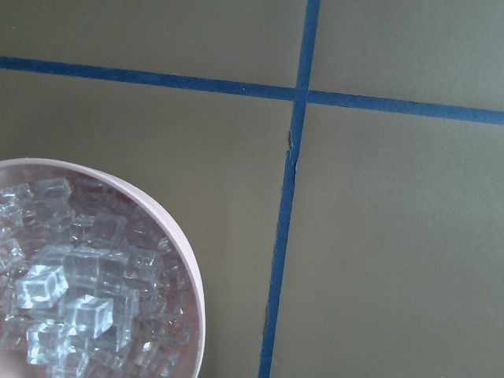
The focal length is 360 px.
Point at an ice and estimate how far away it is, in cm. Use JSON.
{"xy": [88, 314], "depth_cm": 25.4}
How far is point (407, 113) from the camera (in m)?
0.290
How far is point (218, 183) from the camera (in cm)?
30.6
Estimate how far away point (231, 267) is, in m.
0.315
